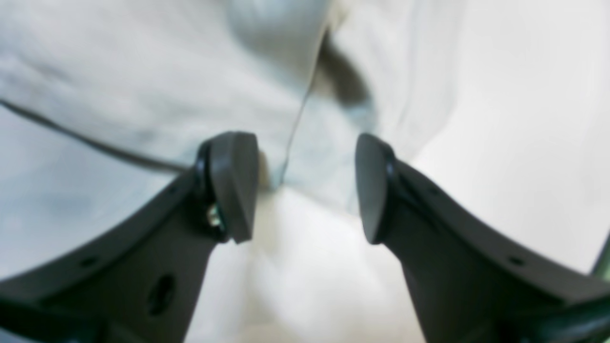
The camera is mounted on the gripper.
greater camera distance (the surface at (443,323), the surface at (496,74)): The surface at (496,74)
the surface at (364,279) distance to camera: 15cm
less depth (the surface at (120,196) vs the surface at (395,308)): The surface at (120,196)
